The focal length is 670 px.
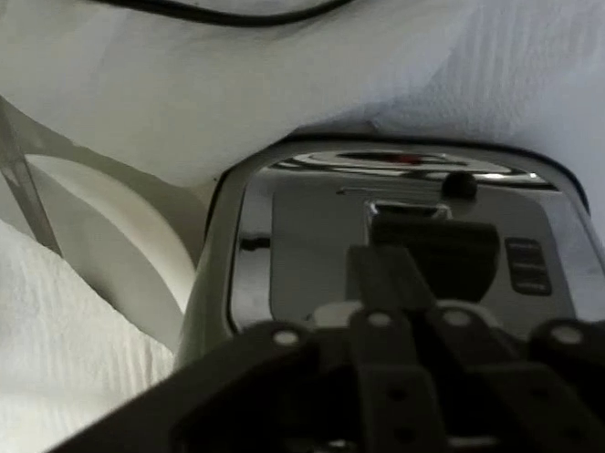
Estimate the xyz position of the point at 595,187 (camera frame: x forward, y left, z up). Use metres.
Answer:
(0.333, -0.141, 0.019)

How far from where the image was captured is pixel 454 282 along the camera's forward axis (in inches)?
8.92

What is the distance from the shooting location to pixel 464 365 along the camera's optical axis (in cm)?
11.3

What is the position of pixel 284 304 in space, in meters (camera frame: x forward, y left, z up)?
(0.227, 0.006, -0.027)

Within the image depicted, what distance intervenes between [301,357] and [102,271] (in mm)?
269

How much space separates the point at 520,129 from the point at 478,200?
0.200ft

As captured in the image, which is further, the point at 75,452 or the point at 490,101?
the point at 490,101

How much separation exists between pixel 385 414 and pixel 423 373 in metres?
0.013

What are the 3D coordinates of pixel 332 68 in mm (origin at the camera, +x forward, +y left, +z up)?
(306, -13, 72)

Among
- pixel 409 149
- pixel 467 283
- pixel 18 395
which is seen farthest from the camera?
pixel 18 395

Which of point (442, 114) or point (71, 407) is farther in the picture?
point (71, 407)

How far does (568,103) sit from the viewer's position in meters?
0.314

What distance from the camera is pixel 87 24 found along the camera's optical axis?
1.000 ft

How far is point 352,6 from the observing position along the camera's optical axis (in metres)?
0.297

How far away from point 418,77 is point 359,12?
4.0 cm

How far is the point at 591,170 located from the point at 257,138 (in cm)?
16.0

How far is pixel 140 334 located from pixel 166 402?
0.899ft

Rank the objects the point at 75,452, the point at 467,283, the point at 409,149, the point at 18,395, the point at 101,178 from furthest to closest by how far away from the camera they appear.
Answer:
1. the point at 18,395
2. the point at 101,178
3. the point at 409,149
4. the point at 467,283
5. the point at 75,452

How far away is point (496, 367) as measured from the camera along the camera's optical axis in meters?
0.107

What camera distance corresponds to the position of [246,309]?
0.224 m

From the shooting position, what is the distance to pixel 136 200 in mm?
341

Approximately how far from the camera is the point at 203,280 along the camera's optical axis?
245mm
